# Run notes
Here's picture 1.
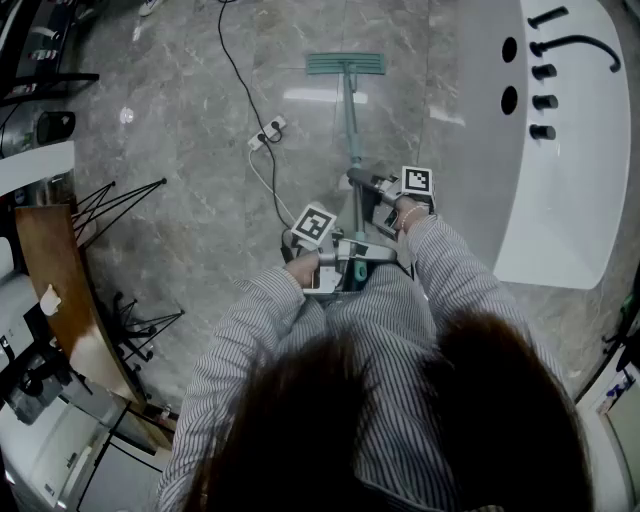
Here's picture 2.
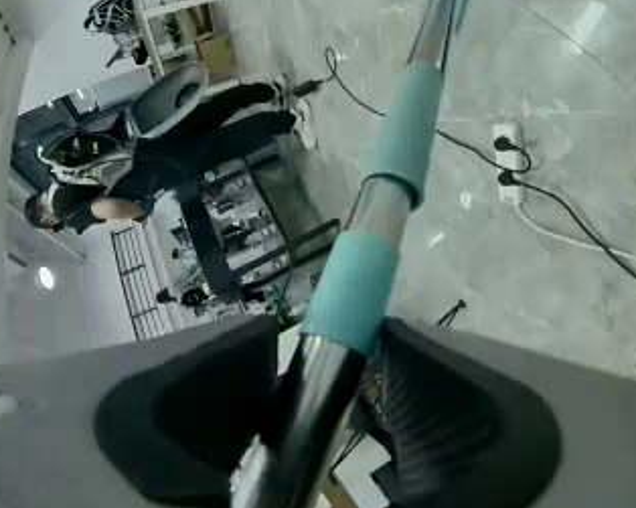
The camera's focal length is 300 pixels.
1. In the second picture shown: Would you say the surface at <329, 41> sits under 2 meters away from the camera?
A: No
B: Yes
B
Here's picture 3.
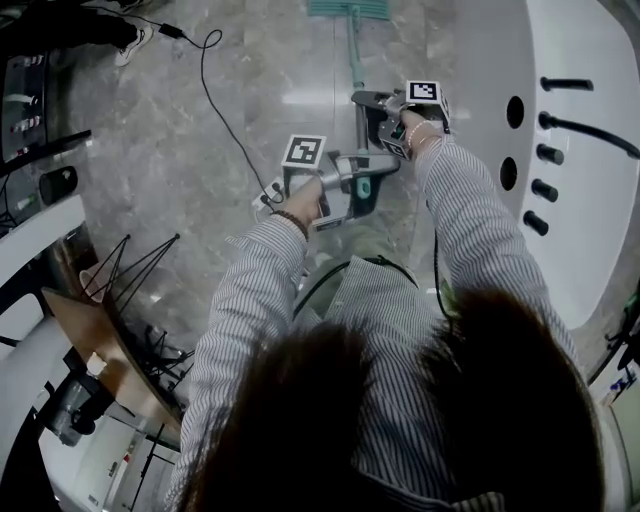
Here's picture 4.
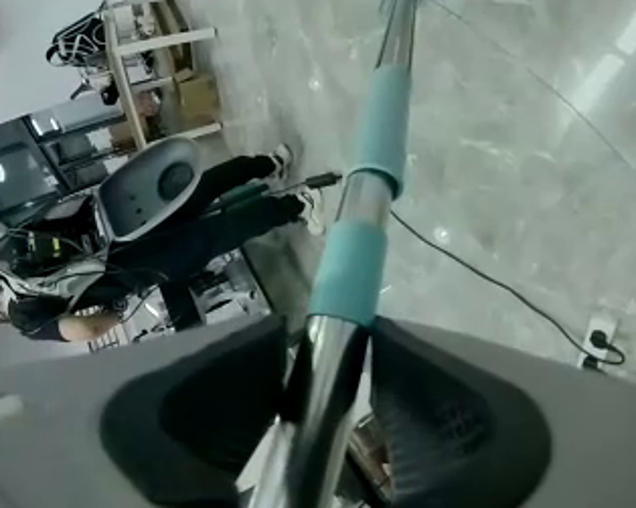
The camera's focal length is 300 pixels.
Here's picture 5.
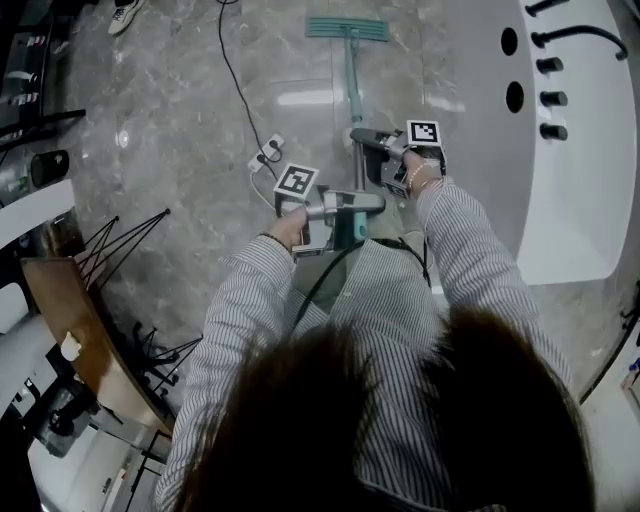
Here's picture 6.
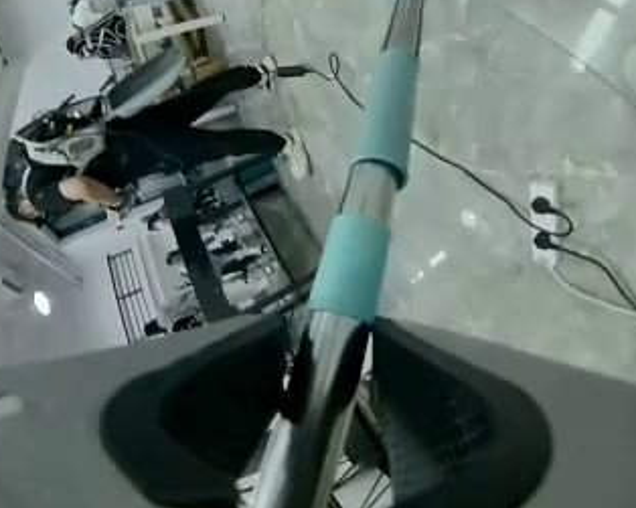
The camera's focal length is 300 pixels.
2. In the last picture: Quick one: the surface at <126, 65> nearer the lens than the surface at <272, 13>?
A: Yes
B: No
B
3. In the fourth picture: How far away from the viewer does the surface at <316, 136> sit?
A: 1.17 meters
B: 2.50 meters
A
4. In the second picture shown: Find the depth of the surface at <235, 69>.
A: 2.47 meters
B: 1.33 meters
A
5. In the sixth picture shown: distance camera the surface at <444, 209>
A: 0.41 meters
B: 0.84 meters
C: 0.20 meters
B
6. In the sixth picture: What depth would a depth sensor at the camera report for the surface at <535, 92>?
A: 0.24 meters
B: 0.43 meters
B
